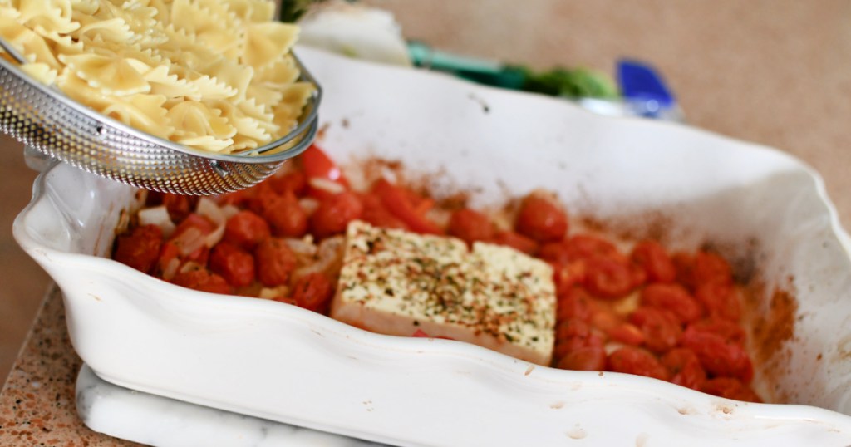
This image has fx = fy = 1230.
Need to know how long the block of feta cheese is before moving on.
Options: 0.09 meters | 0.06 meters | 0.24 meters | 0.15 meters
0.09 meters
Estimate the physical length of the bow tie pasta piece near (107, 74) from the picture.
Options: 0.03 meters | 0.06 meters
0.03 meters
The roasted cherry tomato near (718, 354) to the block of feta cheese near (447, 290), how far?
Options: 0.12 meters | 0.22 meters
0.12 meters
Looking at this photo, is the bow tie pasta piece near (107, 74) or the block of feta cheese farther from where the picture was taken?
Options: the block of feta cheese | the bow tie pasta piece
the block of feta cheese
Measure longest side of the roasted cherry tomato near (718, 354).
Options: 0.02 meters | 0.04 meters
0.04 meters
